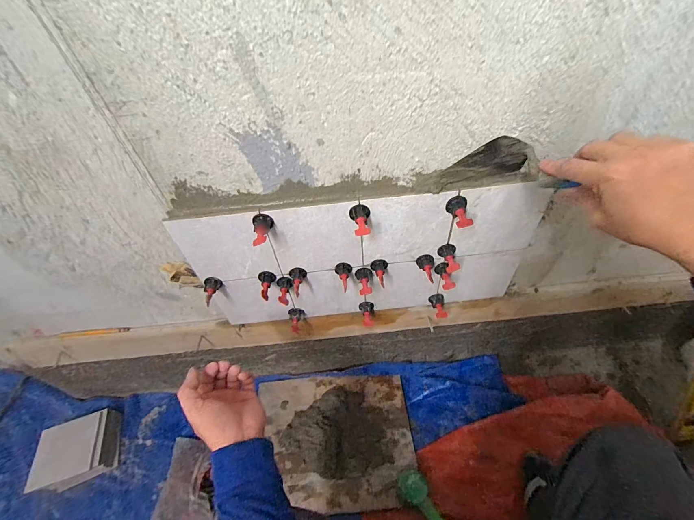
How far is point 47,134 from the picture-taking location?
383 mm

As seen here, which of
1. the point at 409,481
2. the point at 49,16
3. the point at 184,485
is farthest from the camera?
the point at 184,485

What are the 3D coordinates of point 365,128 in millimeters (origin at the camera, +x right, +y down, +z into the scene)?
(24, -171, 406)

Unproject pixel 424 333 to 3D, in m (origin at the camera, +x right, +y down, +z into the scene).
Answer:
(0.211, 0.201, 0.849)

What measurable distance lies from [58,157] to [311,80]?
0.345 m

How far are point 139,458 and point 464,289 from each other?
1000mm

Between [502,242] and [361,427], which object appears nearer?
[502,242]

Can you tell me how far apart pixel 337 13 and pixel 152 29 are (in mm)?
186

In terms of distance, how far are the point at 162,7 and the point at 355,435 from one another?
0.921 m

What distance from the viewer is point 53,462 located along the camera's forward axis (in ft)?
2.709

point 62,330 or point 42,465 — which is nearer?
point 62,330

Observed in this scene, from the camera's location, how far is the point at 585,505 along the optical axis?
41.6 centimetres

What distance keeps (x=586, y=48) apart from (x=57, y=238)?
78.6 cm

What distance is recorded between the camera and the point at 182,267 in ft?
1.848

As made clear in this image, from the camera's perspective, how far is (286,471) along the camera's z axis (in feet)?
2.701

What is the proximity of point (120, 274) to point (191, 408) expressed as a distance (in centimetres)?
33.7

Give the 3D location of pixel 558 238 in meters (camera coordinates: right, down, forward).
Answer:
(0.400, -0.040, 0.586)

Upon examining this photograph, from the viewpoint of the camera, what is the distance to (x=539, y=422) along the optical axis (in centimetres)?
81.3

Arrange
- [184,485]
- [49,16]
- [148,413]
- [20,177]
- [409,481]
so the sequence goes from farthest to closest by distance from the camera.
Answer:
1. [148,413]
2. [184,485]
3. [409,481]
4. [20,177]
5. [49,16]

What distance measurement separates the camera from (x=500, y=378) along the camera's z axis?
3.028ft

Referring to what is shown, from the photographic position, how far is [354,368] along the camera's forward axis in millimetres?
940

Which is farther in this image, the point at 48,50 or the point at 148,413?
the point at 148,413

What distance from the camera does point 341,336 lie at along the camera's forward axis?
30.03 inches
